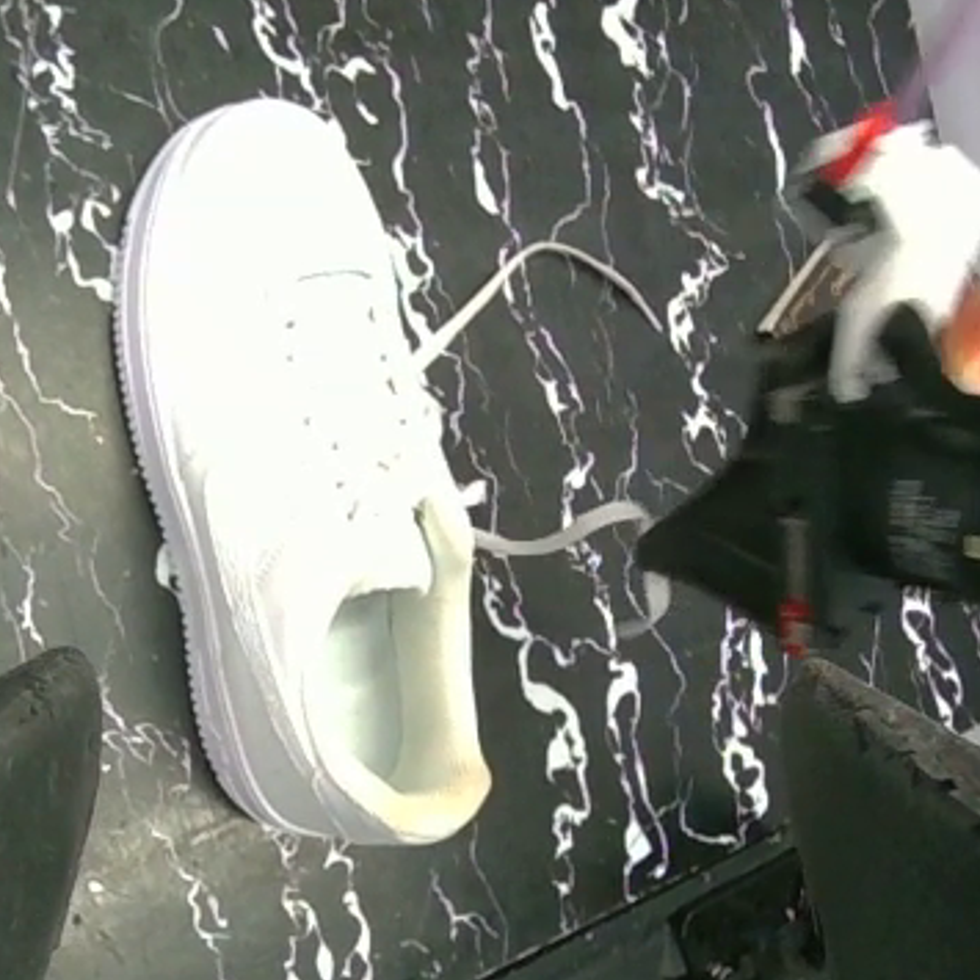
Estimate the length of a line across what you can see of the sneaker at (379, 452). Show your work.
True size ≈ 23.4 cm
Endpoints: (374, 205), (389, 843)
Apparent size = √((389 - 374)² + (843 - 205)²) = 638 px
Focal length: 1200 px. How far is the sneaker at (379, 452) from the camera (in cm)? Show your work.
Distance = focal length · true size / apparent size = 1200 · 23.4 / 638 = 44.0 cm
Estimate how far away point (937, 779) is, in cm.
10.3
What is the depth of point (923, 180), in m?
0.345
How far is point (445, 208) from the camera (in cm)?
53.9
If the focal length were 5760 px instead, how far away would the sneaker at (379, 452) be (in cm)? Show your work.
Distance = focal length · true size / apparent size = 5760 · 23.4 / 638 = 211.3 cm
